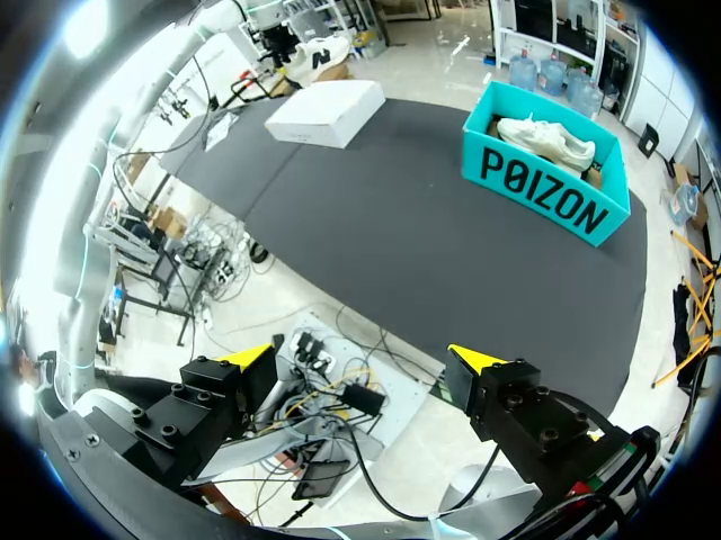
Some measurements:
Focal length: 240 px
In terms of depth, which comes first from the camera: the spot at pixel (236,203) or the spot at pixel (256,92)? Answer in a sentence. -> The spot at pixel (236,203) is in front.
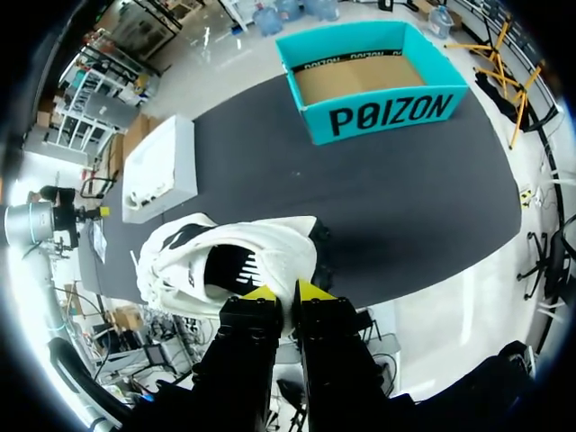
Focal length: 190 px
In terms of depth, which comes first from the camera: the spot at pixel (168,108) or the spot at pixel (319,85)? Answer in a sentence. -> The spot at pixel (319,85) is in front.
